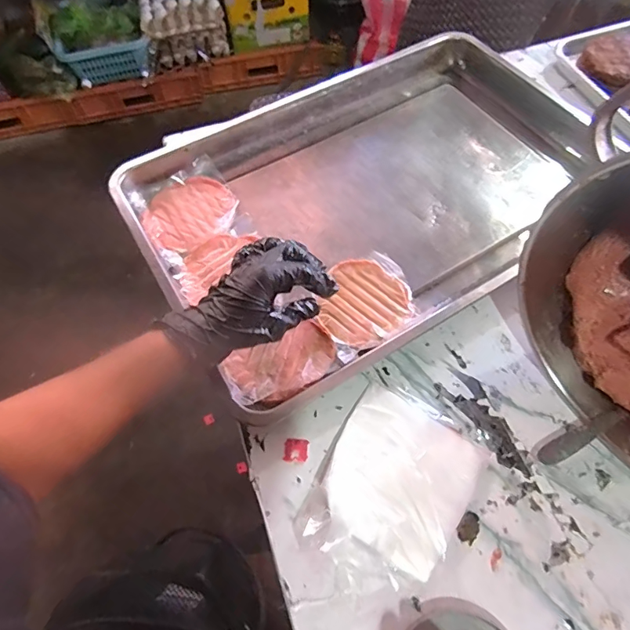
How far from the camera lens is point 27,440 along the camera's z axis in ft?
1.074

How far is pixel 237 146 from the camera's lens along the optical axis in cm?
61.8

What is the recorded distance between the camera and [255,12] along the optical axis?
1.592 metres

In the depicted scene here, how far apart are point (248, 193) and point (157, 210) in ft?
0.392

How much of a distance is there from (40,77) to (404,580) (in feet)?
6.515

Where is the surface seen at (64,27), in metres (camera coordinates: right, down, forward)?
(-0.859, -0.988, 1.509)

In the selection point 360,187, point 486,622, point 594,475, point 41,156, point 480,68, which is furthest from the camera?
point 41,156

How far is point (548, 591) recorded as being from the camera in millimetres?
373

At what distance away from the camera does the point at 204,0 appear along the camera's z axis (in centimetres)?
157.6

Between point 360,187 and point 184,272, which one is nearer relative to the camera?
point 184,272

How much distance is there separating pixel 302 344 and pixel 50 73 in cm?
174.2

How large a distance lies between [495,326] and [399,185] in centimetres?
23.4

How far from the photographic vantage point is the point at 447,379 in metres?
0.468

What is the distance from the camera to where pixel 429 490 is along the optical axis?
15.90 inches

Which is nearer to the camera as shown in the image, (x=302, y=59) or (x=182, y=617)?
(x=182, y=617)

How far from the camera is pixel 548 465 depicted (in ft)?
1.379

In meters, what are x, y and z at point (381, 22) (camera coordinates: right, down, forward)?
(0.245, -1.072, 1.611)

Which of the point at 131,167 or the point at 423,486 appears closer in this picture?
the point at 423,486

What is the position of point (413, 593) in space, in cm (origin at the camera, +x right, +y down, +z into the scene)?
(8.3, 23.6, 37.3)

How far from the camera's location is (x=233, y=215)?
55.9 centimetres

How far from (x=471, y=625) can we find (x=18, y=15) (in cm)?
201.2

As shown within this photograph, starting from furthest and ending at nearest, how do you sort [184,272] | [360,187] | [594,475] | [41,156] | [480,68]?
[41,156], [480,68], [360,187], [184,272], [594,475]

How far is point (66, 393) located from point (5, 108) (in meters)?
1.847
